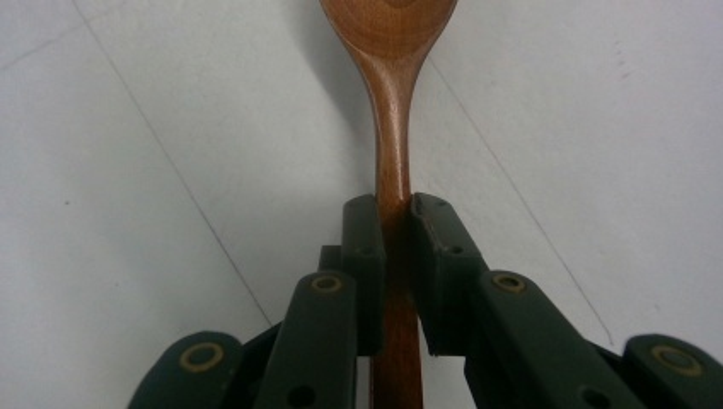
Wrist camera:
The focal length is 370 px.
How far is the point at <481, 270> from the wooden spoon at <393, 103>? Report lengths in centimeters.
4.7

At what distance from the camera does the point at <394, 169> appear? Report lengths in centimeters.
9.5

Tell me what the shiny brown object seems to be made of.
Polished wood

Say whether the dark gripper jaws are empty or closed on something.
The jaws are closed on the handle of an object.

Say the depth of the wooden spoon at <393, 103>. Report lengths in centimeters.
9.4

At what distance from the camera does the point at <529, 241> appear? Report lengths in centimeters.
13.0

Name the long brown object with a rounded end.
It is a spoon.

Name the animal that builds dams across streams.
The beaver

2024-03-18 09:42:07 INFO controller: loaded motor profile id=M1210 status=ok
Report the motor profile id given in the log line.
The motor profile id is M1210.

